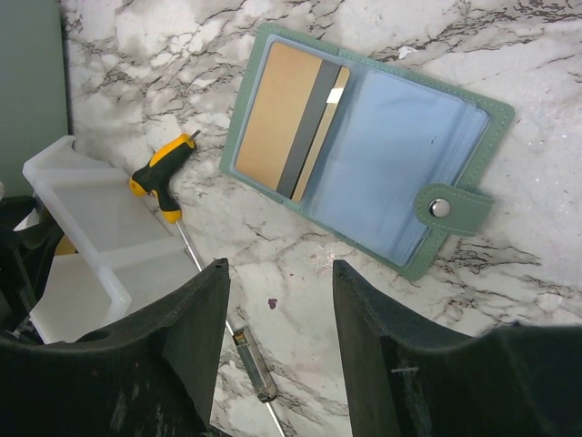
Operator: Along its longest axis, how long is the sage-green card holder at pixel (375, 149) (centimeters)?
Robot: 16.8 centimeters
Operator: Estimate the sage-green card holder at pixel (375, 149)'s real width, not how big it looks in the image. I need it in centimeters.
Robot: 10.2 centimeters
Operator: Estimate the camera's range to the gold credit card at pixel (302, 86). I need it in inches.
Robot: 8.4 inches
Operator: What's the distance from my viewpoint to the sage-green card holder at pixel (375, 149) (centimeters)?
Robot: 20.1 centimeters
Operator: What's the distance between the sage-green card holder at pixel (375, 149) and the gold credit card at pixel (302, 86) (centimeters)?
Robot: 5.9 centimeters
